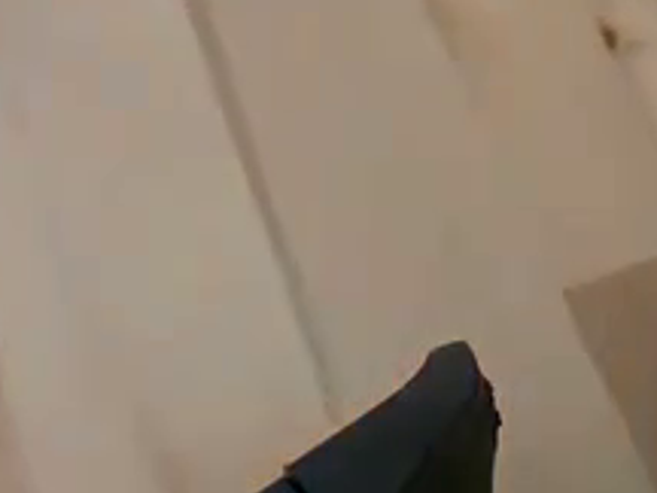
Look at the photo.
how far away is the spot at column 232, row 476 from the camera in this shot
15.9 centimeters.

Estimate the distance between the camera and the spot at column 652, row 366.
16.4 centimeters.

depth of the spot at column 232, row 318
17.0 centimeters.

Find the distance between the spot at column 232, row 318 and the spot at column 618, row 202.
7.1 centimeters.

What is the distance between the camera and the spot at column 56, row 424?
16.4 centimeters.

